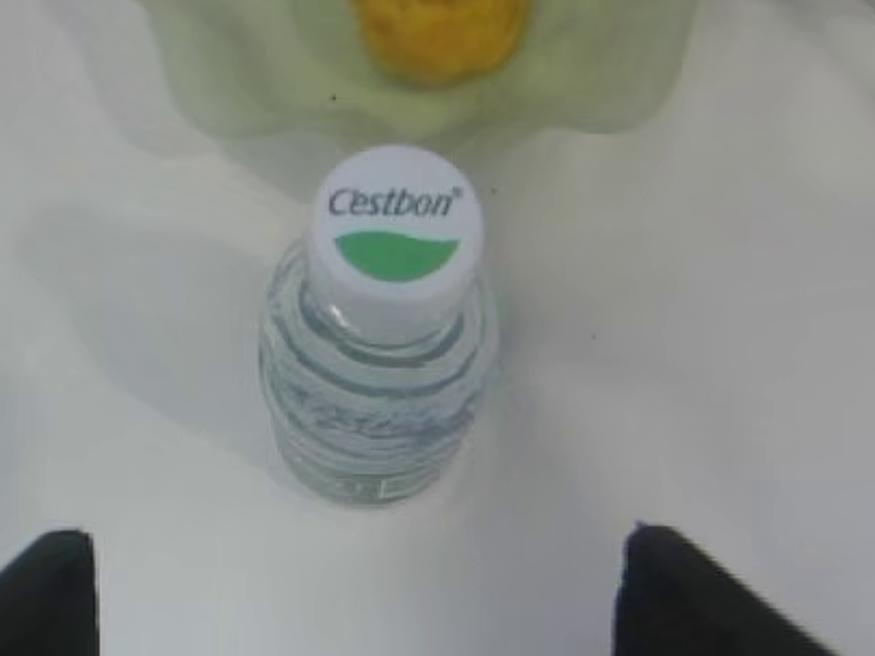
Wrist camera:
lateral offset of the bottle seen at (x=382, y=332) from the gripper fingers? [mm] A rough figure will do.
Measured left/right from the fingertips, the bottle seen at (x=382, y=332) sits 6 mm right.

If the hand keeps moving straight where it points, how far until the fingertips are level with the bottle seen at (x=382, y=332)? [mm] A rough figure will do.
The forward offset of the bottle seen at (x=382, y=332) from the gripper's fingertips along the approach axis is 80 mm.

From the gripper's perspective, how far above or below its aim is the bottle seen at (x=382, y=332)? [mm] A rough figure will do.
Seen from the wrist camera, the bottle seen at (x=382, y=332) sits off the gripper axis vertically, at 2 mm up.

